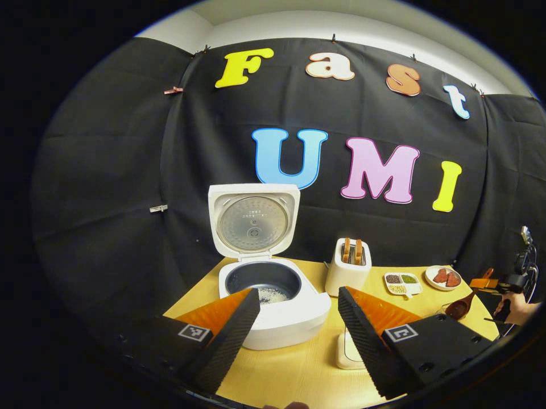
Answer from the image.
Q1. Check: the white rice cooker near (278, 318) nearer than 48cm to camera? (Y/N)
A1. Y.

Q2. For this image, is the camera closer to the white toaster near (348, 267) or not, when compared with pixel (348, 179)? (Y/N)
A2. Y.

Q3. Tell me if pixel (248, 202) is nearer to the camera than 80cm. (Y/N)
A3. Y.

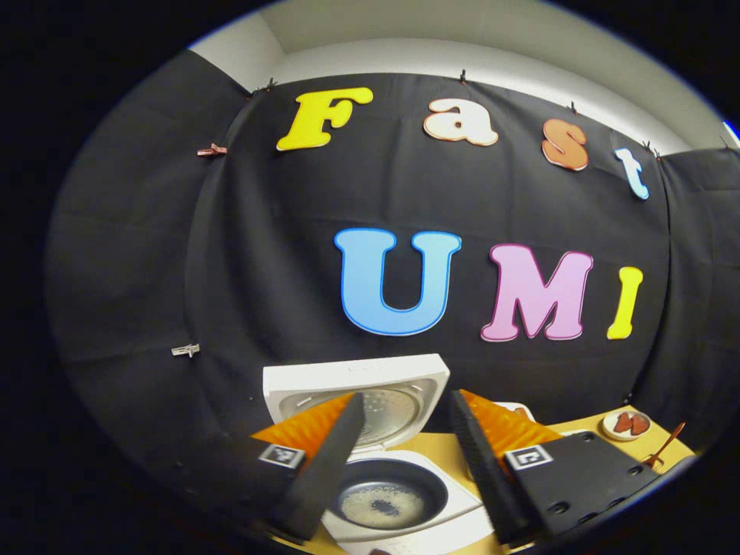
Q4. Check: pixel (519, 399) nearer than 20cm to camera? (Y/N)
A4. N.

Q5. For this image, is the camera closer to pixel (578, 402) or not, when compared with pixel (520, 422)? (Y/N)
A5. N.

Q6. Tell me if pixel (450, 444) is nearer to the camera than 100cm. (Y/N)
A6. Y.

